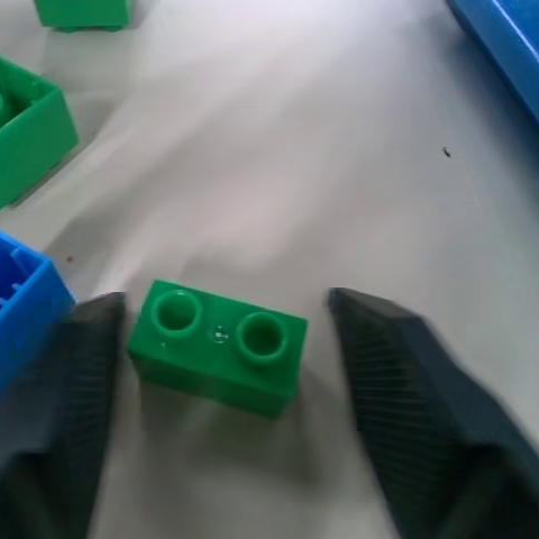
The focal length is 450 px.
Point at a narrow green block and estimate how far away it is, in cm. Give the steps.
Pixel: (218, 347)
Opposite edges: (133, 327), (299, 371)
Size in pixels = √((299 − 133)² + (371 − 327)²) = 172 px
Physical size ≈ 3.3 cm
Depth = focal length × physical size ÷ size in pixels = 450 × 3.3 ÷ 172 = 8.6 cm
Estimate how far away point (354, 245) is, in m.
0.116
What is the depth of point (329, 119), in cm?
14.0
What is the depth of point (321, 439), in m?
0.092
